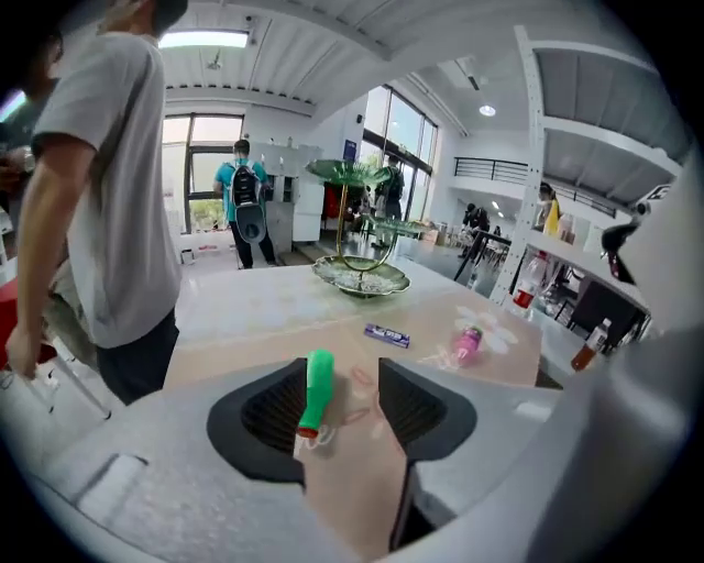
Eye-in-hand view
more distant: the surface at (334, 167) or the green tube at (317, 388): the surface at (334, 167)
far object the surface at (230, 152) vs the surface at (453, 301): the surface at (230, 152)
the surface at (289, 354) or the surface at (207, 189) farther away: the surface at (207, 189)
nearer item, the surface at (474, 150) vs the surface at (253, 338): the surface at (253, 338)
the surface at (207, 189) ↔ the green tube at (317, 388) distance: 362.9 cm
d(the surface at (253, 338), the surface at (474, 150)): 827.2 cm
